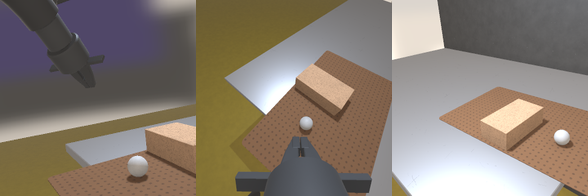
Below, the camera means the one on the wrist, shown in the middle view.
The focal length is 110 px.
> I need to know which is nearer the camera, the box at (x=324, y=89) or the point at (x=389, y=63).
Looks like the box at (x=324, y=89).
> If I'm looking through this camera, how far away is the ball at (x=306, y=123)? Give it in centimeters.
It's about 32.0 cm away.
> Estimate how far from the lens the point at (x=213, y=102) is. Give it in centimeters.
About 130.8 cm from the camera.
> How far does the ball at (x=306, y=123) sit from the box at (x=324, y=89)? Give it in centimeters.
That's roughly 13.4 cm.
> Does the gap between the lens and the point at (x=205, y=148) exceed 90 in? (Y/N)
N
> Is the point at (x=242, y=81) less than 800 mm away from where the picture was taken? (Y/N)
Y
